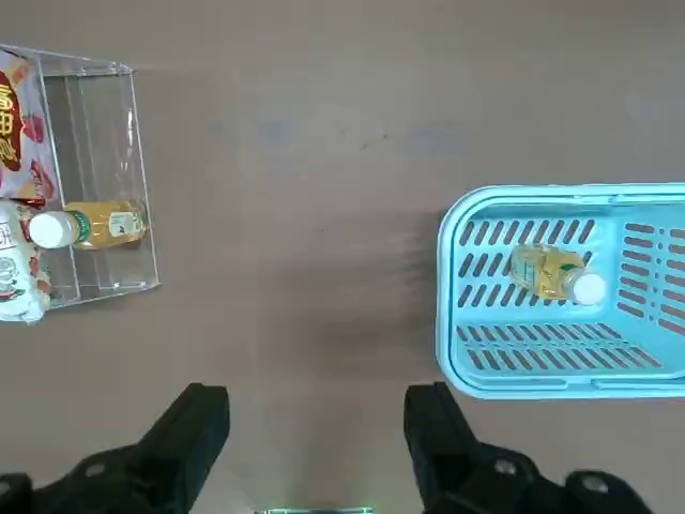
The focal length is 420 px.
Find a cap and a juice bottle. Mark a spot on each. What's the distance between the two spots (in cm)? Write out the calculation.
Cap: pixel (50, 229), depth: about 45.0 cm
Juice bottle: pixel (89, 225), depth: about 49.5 cm
Offset across the image: about 1.7 cm
Depth offset = 49.5 - 45.0 = 4.5 cm
Straight-line distance = sqrt(offset across the image^2 + depth offset^2) = sqrt(1.7^2 + 4.5^2) = 4.8 cm
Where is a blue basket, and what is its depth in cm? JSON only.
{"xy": [507, 343], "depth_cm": 55.4}
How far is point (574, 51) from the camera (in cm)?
55.9
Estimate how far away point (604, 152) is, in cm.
58.4
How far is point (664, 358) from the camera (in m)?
0.497
